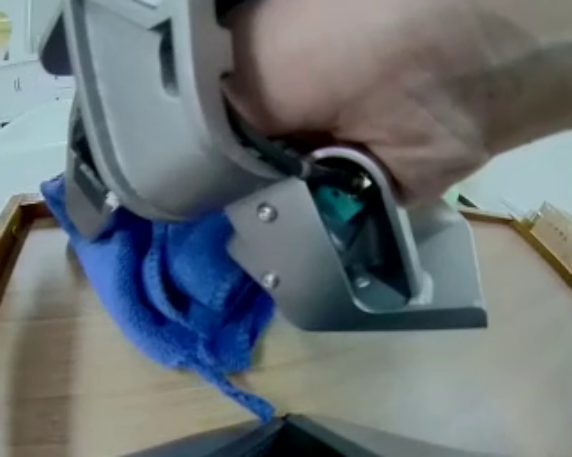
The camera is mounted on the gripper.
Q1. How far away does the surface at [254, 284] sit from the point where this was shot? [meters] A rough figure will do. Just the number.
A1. 0.12

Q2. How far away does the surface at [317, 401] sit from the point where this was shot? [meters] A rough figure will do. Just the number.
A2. 0.11

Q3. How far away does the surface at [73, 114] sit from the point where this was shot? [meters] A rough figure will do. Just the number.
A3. 0.09

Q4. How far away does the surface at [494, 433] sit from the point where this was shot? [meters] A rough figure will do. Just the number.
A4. 0.10

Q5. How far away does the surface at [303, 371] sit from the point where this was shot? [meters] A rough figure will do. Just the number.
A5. 0.12

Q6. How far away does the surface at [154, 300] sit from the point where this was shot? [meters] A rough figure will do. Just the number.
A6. 0.11

